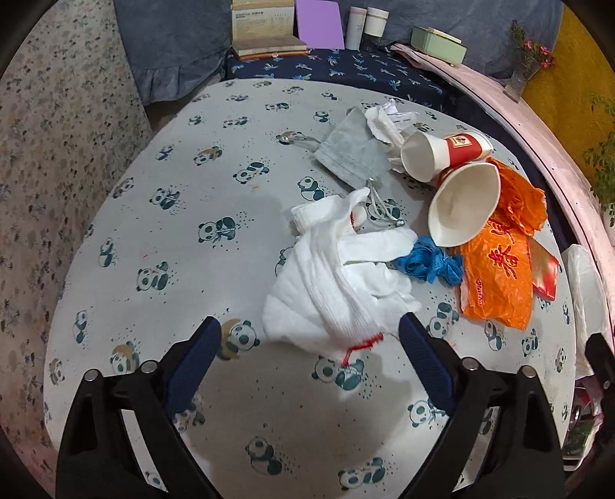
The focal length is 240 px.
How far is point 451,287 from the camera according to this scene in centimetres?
18.3

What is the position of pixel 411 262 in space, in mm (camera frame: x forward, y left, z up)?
(173, -81, -10)

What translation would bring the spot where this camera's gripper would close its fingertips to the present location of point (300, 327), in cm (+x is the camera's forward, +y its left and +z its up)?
(0.7, 0.5, -1.2)

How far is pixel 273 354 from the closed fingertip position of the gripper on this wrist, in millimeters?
49

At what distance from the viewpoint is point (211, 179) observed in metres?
0.222

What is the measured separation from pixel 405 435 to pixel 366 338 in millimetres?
97

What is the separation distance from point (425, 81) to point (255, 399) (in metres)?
0.868

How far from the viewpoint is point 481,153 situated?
17.3 centimetres

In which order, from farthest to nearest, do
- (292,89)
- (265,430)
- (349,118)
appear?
1. (292,89)
2. (349,118)
3. (265,430)

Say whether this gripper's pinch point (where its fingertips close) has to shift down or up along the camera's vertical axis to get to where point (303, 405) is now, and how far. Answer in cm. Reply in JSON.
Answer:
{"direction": "down", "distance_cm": 7.1}

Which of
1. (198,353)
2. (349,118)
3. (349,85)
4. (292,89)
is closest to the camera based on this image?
(198,353)

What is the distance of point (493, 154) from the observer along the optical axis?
1.023 ft

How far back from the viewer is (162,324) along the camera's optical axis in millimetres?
151

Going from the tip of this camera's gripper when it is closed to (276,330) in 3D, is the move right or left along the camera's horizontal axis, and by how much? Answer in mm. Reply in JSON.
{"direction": "left", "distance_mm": 19}

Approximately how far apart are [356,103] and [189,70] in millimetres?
607

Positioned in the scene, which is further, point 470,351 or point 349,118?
point 349,118

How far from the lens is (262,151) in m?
0.247

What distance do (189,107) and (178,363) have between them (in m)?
0.399

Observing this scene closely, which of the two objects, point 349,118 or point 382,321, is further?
point 349,118

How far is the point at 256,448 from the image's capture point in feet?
0.378

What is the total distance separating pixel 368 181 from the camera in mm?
204

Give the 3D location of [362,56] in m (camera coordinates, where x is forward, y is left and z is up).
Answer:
(0.591, -0.184, 0.658)

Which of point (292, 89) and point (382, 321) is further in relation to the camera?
point (292, 89)

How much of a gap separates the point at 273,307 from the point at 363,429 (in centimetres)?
10.9

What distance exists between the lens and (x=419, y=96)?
54.4 cm

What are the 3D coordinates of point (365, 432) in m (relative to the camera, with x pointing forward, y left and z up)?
(0.125, -0.040, -0.128)

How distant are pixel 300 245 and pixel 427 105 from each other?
737mm
